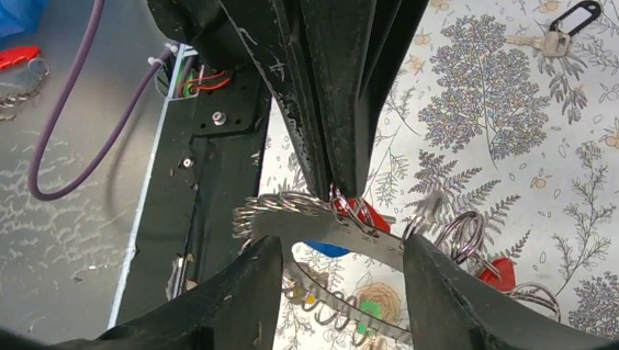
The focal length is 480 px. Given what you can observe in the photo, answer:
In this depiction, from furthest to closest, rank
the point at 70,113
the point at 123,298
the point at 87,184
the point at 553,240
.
the point at 70,113, the point at 87,184, the point at 123,298, the point at 553,240

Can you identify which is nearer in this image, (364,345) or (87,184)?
(364,345)

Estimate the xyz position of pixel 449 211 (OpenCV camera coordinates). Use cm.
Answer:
(11.2, 2.9, 37.1)

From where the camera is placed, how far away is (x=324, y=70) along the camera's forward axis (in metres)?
0.122

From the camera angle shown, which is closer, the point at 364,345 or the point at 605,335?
the point at 605,335

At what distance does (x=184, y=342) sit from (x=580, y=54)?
0.421m

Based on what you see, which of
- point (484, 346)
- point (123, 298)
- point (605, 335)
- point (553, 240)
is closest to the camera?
point (484, 346)

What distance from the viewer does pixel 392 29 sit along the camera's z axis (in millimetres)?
150

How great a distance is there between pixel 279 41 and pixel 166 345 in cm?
8.0

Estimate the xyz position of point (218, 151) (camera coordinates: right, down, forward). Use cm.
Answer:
(-8.9, -2.3, 47.9)

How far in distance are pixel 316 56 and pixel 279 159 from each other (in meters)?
0.331

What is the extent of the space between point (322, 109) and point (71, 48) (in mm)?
612

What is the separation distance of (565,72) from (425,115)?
0.121 metres

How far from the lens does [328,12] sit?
11.1 centimetres

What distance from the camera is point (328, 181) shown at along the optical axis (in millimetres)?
152

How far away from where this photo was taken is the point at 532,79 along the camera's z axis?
392 millimetres

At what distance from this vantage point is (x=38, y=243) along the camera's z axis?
20.20 inches

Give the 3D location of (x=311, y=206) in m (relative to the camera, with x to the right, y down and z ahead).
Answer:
(0.001, 0.011, 0.161)

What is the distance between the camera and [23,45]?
0.682m

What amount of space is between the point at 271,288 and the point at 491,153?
0.302m

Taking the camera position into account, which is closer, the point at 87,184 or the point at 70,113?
the point at 87,184

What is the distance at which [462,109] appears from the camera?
40.4 centimetres

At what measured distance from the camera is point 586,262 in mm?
318
